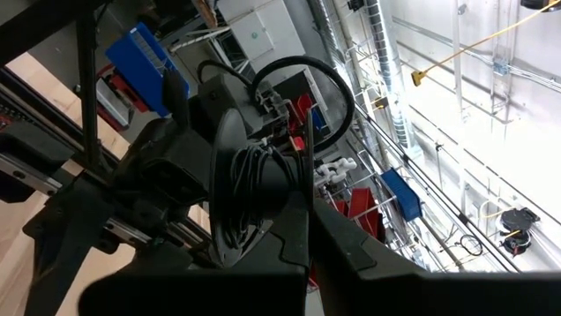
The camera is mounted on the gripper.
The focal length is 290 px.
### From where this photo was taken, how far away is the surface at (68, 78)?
approx. 1809 millimetres

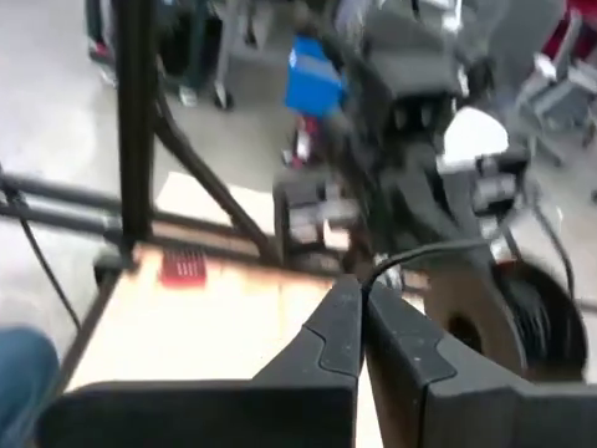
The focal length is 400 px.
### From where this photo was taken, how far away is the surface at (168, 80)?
approx. 2308 millimetres

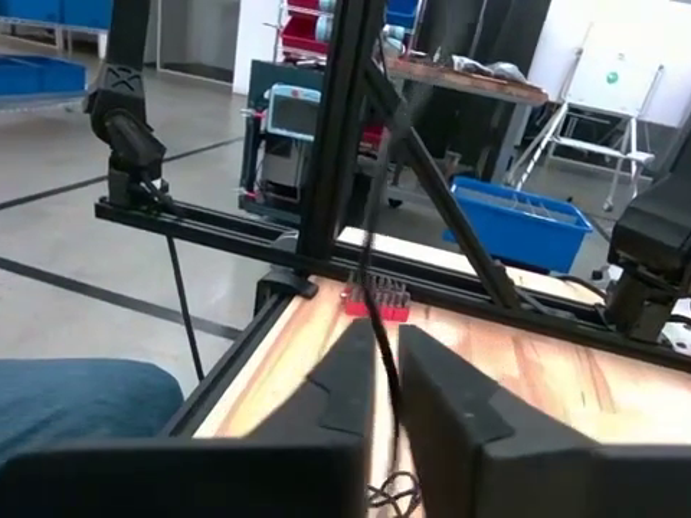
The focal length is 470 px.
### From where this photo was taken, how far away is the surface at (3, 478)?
approx. 34 millimetres

